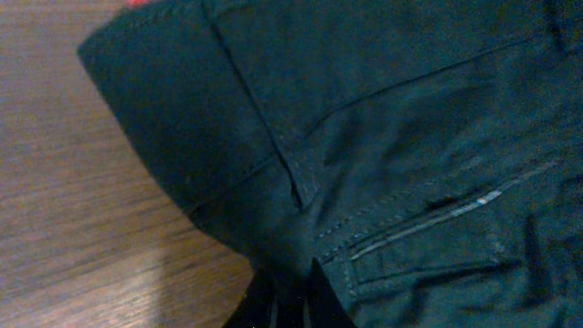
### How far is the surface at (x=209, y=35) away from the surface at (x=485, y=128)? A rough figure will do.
14 centimeters.

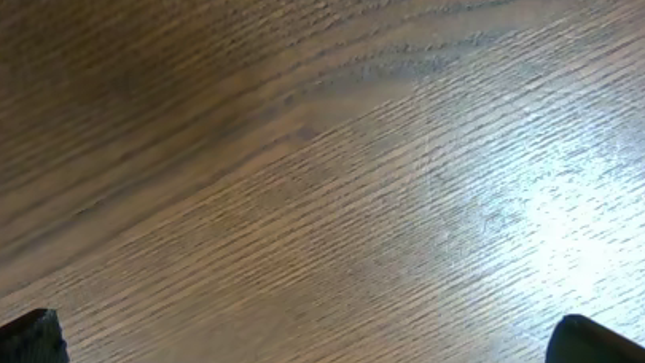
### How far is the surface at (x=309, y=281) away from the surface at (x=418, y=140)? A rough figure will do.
6 centimeters.

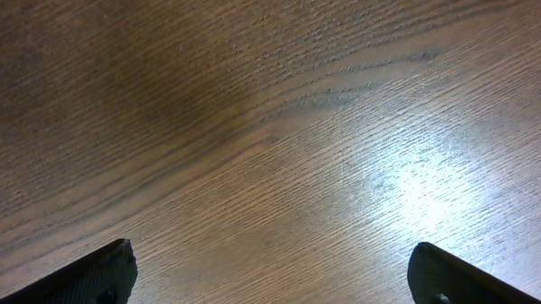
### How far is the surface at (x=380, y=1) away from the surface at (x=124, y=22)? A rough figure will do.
13 centimeters.

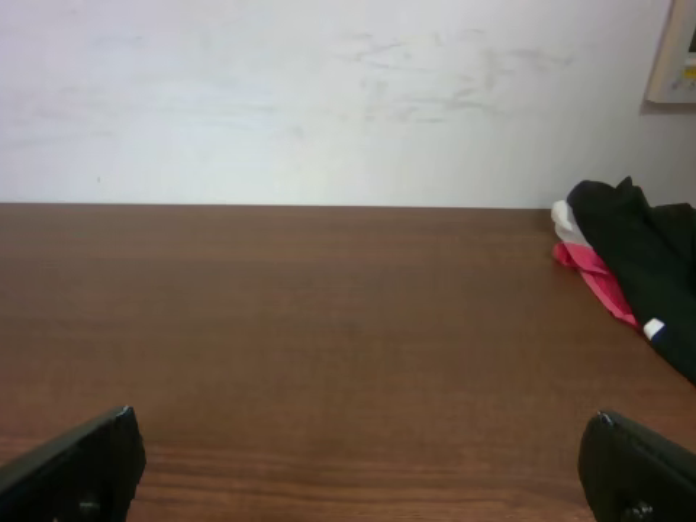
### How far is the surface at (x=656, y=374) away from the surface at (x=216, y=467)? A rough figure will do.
32 centimeters.

